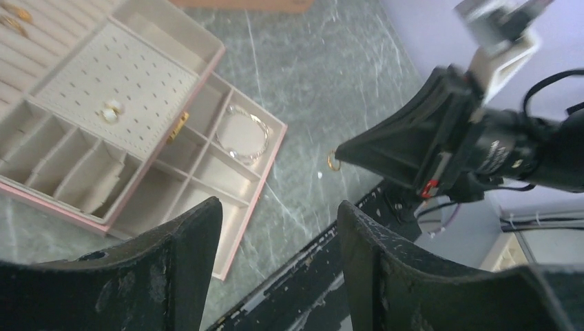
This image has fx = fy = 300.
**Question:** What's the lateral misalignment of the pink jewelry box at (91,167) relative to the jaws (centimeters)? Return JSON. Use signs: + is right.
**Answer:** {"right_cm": -16.1}

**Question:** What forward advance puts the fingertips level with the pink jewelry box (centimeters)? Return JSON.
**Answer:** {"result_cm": 7.3}

